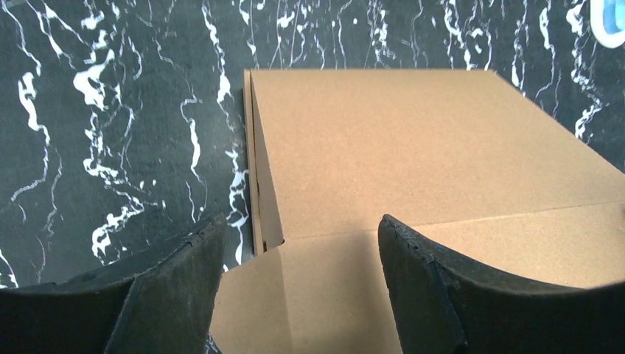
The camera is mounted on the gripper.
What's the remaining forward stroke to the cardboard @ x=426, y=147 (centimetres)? 8
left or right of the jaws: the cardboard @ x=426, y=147 right
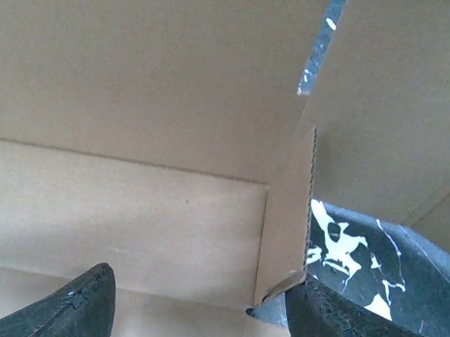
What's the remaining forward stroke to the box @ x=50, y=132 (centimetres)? 7
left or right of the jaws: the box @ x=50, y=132 left
